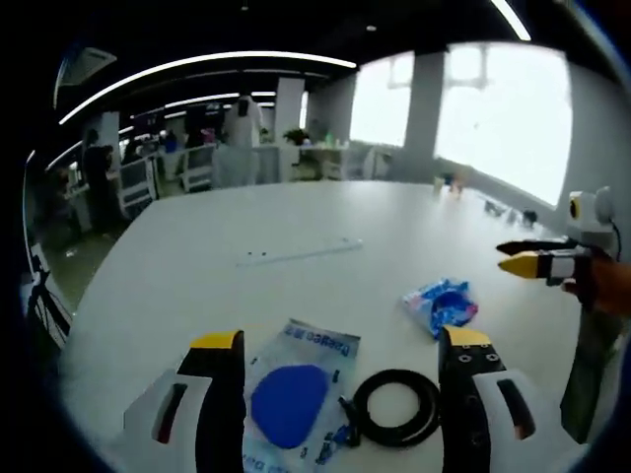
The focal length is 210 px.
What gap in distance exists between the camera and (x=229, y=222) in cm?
54.9

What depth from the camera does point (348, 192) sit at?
0.88 m

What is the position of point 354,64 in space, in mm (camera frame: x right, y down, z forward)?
(368, -3572, 3047)

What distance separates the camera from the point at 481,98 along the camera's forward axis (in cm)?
152.7

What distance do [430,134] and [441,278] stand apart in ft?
8.91

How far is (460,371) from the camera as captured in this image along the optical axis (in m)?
0.06

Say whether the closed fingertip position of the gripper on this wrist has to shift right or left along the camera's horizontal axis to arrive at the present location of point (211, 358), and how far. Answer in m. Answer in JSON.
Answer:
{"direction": "left", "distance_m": 0.052}

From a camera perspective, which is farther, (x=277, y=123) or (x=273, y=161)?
(x=277, y=123)

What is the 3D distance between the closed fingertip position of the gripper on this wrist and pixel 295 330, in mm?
156

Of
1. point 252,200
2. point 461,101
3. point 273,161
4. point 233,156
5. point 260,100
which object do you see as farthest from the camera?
point 260,100

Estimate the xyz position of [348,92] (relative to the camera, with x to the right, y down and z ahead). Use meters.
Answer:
(0.280, -3.375, 3.798)

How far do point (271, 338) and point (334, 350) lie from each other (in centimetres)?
8.5

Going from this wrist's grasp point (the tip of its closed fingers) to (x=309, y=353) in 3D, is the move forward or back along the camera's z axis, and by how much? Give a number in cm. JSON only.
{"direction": "forward", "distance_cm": 11.1}

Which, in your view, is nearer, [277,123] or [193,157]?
[193,157]

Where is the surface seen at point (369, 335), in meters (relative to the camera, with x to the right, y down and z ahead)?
(0.048, 0.135, 0.283)

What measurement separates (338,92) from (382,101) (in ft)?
5.71

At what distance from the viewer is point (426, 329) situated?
0.962 ft

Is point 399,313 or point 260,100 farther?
point 260,100

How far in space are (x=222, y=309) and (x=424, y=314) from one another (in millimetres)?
319

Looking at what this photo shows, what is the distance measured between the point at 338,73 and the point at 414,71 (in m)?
2.58

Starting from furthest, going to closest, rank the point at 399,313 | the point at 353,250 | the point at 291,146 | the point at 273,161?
1. the point at 291,146
2. the point at 273,161
3. the point at 353,250
4. the point at 399,313

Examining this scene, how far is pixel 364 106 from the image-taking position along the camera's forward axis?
137.49 inches

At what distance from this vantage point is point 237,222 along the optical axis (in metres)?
0.56

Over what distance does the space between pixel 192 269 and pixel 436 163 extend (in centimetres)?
285.1

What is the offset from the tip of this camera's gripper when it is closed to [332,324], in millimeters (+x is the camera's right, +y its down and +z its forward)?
(-2, 70, 171)

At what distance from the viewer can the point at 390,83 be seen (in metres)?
2.73

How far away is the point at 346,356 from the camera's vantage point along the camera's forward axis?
234 mm
